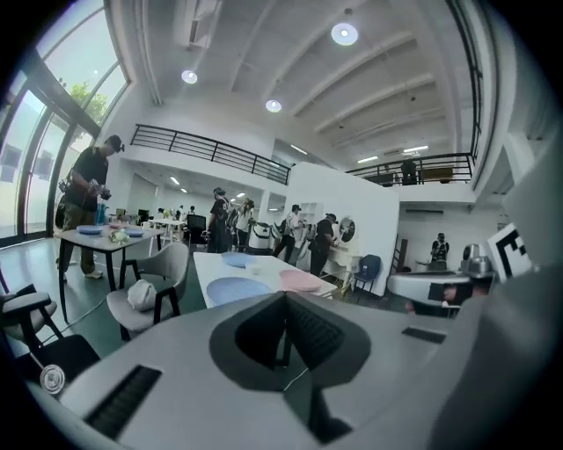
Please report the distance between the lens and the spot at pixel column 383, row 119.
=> 12 feet
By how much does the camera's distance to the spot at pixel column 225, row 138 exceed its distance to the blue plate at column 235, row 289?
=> 12 feet
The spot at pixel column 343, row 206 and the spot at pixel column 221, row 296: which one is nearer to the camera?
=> The spot at pixel column 221, row 296
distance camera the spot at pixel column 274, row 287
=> 2 feet
